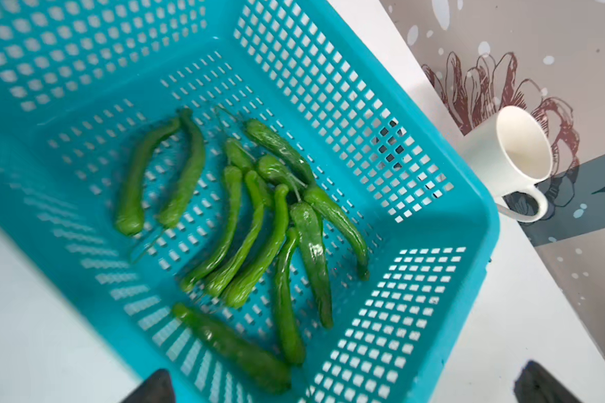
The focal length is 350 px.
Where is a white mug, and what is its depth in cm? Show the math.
Pixel: (503, 167)
Endpoints: (486, 120), (547, 204)
Span in pixels = √((547 − 486)² + (204 − 120)²) = 104 px
Physical span ≈ 10.5 cm
Depth = focal length × physical span ÷ span in pixels = 350 × 10.5 ÷ 104 = 35.3 cm
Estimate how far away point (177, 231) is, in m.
0.28
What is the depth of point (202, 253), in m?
0.28
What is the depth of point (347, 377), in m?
0.26
